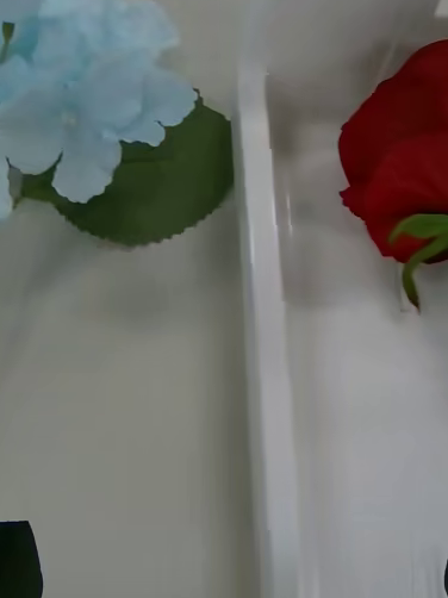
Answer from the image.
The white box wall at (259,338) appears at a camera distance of 19 cm.
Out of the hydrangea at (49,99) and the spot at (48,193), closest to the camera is the hydrangea at (49,99).
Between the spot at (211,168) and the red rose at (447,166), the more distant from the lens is the spot at (211,168).
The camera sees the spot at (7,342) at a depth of 24 cm.
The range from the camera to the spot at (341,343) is 22 cm.
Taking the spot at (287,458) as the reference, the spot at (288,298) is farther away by 5 cm.
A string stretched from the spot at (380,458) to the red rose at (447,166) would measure 13 cm.
